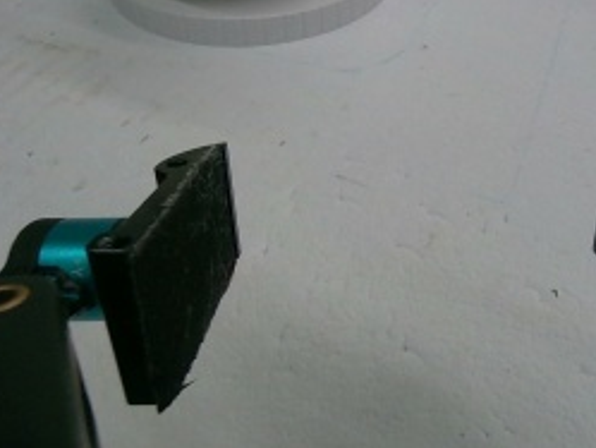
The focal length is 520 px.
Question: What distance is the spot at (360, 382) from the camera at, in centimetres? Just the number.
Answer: 15.0

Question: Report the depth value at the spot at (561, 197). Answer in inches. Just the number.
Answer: 7.3

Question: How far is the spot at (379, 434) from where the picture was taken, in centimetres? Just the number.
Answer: 14.1

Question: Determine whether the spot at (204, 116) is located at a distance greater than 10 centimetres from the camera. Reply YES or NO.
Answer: YES

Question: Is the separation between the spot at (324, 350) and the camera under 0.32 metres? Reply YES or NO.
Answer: YES

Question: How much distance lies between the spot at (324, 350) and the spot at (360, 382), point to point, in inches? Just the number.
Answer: 0.6

